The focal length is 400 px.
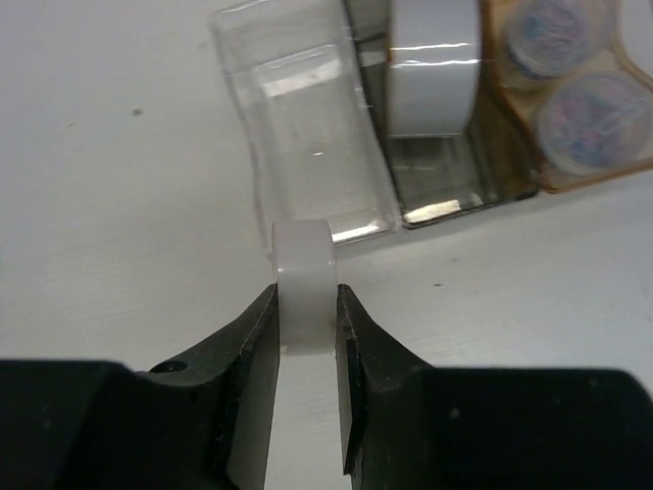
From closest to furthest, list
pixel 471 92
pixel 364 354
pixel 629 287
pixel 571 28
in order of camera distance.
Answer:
pixel 364 354 < pixel 471 92 < pixel 571 28 < pixel 629 287

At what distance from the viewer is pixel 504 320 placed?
282 millimetres

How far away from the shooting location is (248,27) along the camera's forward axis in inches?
12.16

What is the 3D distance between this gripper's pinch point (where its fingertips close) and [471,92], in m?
0.149

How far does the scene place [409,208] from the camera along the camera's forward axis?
0.952 feet

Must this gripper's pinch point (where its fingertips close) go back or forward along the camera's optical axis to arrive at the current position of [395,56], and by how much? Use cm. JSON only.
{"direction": "forward", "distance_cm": 6.2}

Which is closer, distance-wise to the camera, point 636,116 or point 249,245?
point 636,116

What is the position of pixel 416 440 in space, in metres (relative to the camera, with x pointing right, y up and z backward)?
(0.009, -0.019, -0.039)

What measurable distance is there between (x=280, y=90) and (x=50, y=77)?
19.2 cm

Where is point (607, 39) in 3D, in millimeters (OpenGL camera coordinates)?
(169, 127, -237)

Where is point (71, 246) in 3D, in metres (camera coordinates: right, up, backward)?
(-0.203, 0.004, -0.315)

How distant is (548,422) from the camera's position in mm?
32

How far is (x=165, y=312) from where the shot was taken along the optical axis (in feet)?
1.004

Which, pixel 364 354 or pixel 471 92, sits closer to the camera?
pixel 364 354

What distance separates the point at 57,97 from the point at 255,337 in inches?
13.26

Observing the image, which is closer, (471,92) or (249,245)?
(471,92)

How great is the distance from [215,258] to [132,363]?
0.105 m

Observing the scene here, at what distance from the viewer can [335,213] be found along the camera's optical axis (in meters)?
0.296

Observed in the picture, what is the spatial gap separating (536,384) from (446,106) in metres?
0.216

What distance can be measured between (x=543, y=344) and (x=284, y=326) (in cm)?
21.9

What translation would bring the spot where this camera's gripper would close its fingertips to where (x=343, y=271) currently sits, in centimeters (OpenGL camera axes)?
(1.8, 0.2, -14.5)

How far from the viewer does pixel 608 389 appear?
33 mm

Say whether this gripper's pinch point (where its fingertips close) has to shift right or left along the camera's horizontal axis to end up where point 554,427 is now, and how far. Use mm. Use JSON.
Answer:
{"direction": "right", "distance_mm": 24}

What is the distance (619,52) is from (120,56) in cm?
35.2

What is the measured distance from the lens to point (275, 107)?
30.4 cm

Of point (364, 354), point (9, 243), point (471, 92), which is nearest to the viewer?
point (364, 354)

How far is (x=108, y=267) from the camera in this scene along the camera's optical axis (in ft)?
1.022
